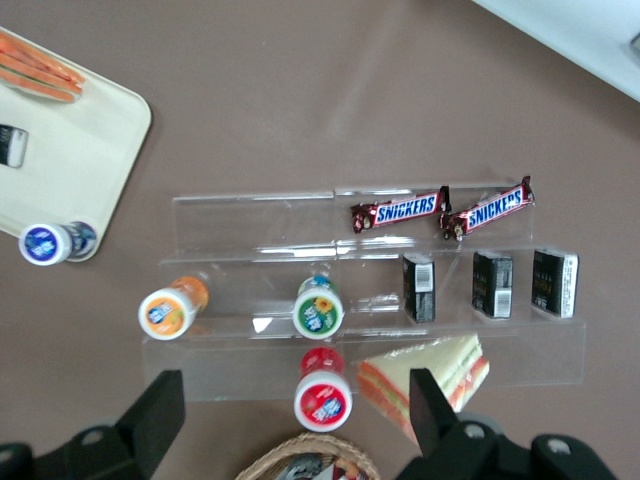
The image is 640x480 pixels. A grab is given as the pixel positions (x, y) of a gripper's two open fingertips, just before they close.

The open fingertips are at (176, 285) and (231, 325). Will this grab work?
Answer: No

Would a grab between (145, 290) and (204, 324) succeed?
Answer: Yes

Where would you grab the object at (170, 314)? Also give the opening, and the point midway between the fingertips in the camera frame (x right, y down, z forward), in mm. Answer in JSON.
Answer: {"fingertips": [[153, 283], [195, 333]], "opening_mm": 76, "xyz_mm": [-174, 79, 446]}

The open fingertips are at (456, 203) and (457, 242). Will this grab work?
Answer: Yes

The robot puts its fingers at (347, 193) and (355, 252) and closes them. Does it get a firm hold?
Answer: No

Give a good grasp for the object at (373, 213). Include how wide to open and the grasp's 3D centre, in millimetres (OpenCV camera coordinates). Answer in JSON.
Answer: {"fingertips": [[436, 182], [442, 243]], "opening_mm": 90, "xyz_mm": [168, -40, 562]}

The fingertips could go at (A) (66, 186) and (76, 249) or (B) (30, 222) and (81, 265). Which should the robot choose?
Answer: B

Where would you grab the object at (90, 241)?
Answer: [[50, 215], [64, 268]]

